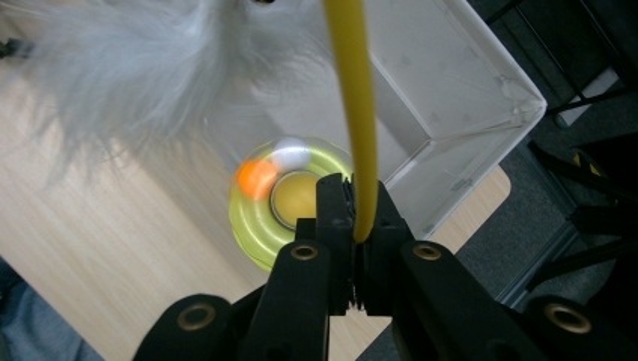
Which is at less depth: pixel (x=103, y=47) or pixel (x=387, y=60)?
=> Pixel (x=103, y=47).
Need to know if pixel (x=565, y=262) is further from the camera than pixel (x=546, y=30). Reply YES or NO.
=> NO.
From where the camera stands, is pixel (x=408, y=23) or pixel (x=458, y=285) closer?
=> Pixel (x=458, y=285).
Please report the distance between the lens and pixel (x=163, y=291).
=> ~41.5cm.
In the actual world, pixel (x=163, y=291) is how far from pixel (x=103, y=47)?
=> ~31.2cm.
